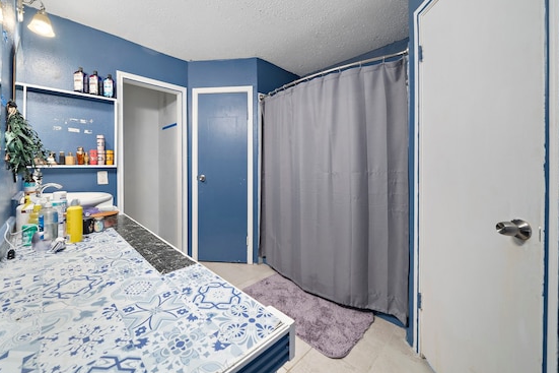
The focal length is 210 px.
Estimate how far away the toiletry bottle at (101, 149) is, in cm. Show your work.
Endpoints: (100, 134), (101, 165)
True size: about 26.5 cm
Size in pixels = sqrt((101 - 100)^2 + (165 - 134)^2) = 31 px
Depth = focal length * true size / size in pixels = 210 * 26.5 / 31 = 179.5 cm
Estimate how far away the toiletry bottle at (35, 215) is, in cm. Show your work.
Endpoints: (37, 204), (32, 223)
True size: about 10.1 cm
Size in pixels = sqrt((37 - 32)^2 + (223 - 204)^2) = 20 px
Depth = focal length * true size / size in pixels = 210 * 10.1 / 20 = 106.0 cm
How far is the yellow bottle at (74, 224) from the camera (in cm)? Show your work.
Endpoints: (74, 205), (74, 243)
True size: about 17.1 cm
Size in pixels = 243 - 205 = 38 px
Depth = focal length * true size / size in pixels = 210 * 17.1 / 38 = 94.5 cm
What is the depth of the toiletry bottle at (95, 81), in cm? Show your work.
Endpoints: (94, 70), (94, 95)
True size: about 20.2 cm
Size in pixels = 95 - 70 = 25 px
Depth = focal length * true size / size in pixels = 210 * 20.2 / 25 = 169.7 cm
